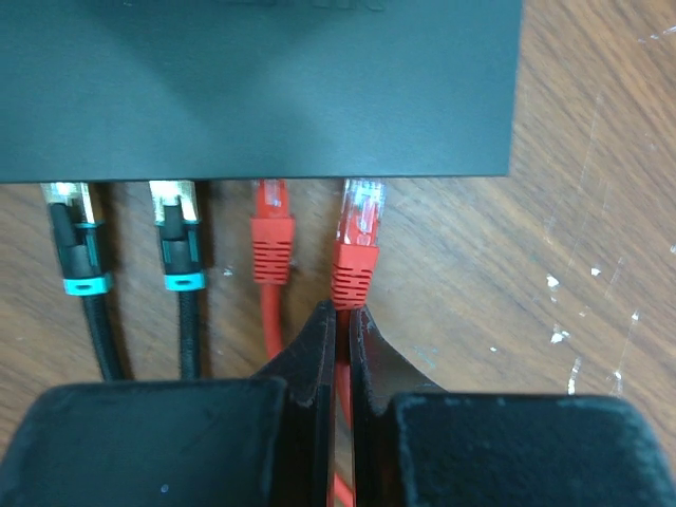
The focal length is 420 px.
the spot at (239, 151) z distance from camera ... 11.1 cm
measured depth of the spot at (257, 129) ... 11.1 cm
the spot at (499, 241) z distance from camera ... 15.9 cm
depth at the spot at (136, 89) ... 10.5 cm
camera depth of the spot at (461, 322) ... 16.5 cm
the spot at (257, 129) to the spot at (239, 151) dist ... 0.8 cm
